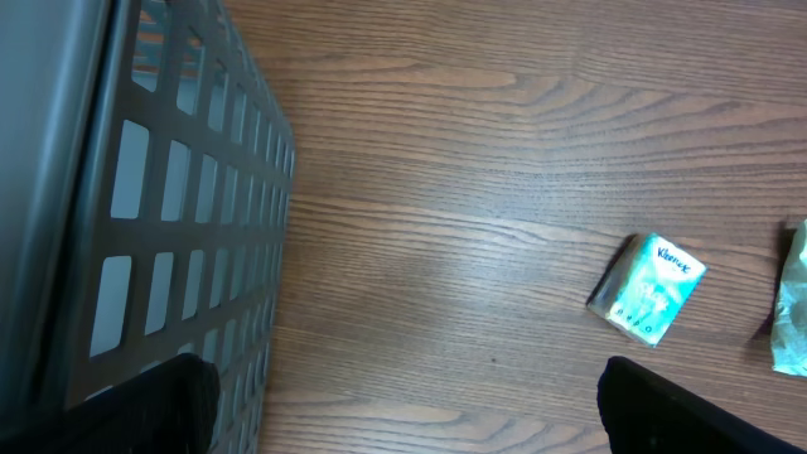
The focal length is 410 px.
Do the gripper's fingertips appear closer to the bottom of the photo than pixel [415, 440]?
no
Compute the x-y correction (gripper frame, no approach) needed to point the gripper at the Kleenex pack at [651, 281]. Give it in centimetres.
right by 18.6 centimetres, down by 9.9 centimetres
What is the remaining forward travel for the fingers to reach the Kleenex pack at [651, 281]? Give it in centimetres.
18.7 centimetres
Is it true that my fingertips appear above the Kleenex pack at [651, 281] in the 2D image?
no
